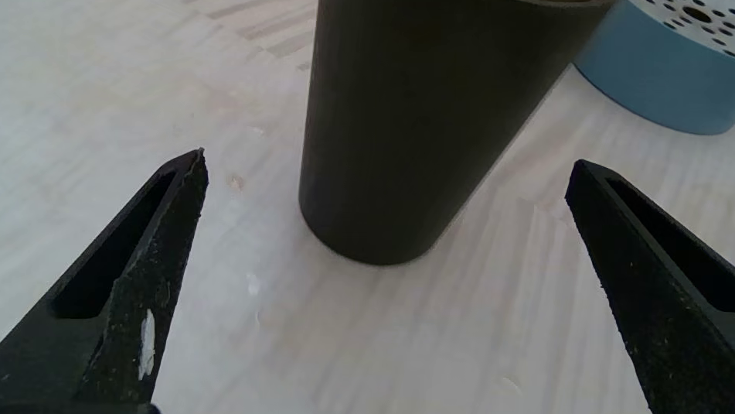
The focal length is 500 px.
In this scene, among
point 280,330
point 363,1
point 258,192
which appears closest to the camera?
point 363,1

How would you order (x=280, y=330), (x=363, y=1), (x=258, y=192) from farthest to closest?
1. (x=258, y=192)
2. (x=280, y=330)
3. (x=363, y=1)

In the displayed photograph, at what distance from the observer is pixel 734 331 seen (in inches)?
3.06

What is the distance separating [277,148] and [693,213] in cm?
22.7

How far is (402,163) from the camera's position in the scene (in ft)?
0.525

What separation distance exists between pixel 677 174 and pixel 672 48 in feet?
0.244

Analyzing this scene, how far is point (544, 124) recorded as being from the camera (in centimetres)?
30.2

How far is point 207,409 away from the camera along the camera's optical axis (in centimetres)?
15.8

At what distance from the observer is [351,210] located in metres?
0.185

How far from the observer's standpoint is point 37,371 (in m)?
0.066

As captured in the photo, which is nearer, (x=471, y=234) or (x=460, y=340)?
(x=460, y=340)

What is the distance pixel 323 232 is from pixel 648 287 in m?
0.128

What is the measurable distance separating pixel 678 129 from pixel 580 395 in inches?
8.68

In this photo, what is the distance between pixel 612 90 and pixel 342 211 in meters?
0.233

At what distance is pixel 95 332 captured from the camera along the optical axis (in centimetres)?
7.2

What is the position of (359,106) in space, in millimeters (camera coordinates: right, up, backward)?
(-2, 31, -150)

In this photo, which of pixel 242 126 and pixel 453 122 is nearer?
pixel 453 122

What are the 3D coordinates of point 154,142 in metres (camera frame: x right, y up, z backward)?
(-0.097, 0.030, -0.223)

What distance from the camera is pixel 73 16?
0.881 feet

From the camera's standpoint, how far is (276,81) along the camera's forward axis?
0.271m

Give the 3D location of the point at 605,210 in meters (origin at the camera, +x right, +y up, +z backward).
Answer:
(0.053, -0.001, -0.113)

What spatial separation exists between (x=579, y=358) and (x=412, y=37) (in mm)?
147

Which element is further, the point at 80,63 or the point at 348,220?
the point at 80,63
